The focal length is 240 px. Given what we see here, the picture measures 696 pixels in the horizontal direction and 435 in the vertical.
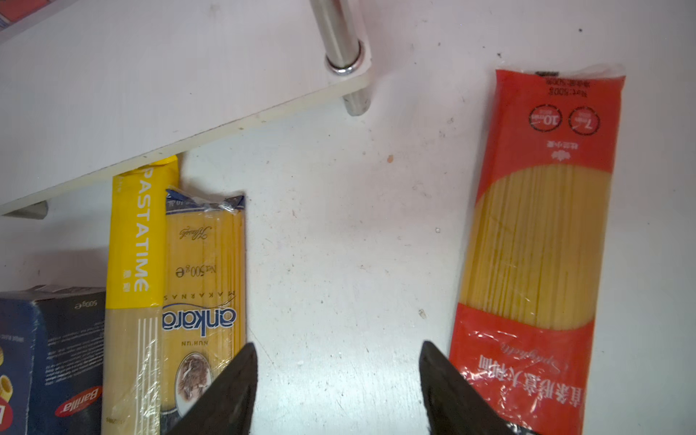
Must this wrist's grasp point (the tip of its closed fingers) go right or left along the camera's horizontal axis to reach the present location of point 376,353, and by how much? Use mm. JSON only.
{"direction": "right", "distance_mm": 39}

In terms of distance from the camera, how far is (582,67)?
0.206 metres

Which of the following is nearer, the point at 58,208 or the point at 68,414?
the point at 68,414

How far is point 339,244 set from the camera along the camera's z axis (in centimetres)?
23.9

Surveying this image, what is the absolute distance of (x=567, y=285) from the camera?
16.8 cm

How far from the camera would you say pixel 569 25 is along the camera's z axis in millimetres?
213

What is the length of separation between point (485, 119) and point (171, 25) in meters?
0.309

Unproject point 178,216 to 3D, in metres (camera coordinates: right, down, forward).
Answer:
(-0.164, 0.000, 0.256)

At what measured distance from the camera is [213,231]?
249mm

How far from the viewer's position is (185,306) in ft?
0.799

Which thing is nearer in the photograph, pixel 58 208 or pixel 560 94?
pixel 560 94

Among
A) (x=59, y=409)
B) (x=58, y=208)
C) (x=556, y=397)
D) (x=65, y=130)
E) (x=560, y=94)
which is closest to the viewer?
(x=556, y=397)

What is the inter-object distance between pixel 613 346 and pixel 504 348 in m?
0.085

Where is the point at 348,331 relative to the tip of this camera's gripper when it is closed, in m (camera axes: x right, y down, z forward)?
(0.014, 0.050, 0.133)

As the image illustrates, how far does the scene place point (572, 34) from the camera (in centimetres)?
21.1

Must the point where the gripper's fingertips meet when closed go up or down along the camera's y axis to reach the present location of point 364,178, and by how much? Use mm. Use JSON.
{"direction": "up", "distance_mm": 86}

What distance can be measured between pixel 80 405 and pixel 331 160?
342 mm

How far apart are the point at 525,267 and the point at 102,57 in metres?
0.435

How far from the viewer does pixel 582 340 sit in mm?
163

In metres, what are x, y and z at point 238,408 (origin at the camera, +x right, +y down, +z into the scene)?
(-0.029, 0.055, 0.075)

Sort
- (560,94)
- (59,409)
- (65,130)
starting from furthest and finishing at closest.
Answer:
(65,130), (59,409), (560,94)

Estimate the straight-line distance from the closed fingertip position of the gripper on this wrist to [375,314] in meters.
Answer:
0.139

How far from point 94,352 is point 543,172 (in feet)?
1.470

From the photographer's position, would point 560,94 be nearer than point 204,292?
Yes

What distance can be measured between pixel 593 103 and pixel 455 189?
0.106 metres

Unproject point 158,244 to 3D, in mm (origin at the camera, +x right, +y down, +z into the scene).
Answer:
(-188, 28, 261)

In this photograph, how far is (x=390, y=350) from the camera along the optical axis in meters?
0.217
